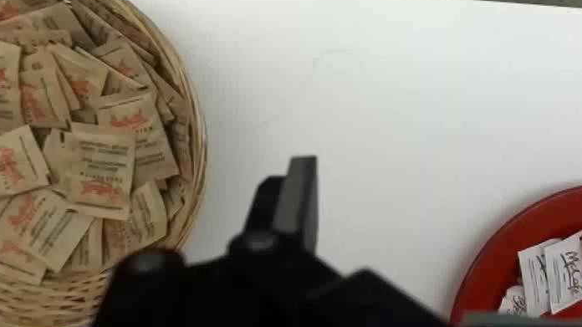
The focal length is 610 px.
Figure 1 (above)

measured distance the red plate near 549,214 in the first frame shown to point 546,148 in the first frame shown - 5.3 cm
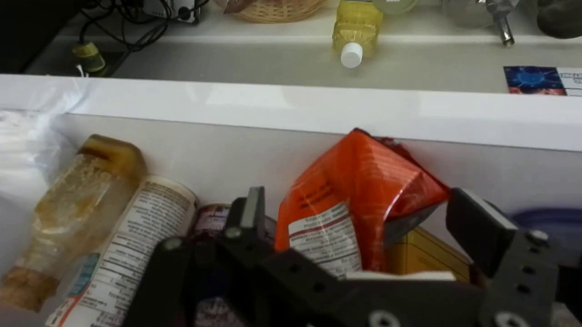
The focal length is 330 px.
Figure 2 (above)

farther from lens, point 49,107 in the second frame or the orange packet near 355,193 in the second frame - point 49,107 in the second frame
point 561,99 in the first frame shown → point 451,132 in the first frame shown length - 9.4 cm
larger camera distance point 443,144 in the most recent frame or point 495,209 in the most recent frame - point 443,144 in the most recent frame
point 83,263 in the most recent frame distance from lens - 23.3 cm
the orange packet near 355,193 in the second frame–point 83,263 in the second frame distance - 19.6 cm
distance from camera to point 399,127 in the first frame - 46.3 cm
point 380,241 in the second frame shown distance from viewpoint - 15.9 cm
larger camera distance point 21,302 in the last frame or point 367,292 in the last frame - point 21,302 in the last frame
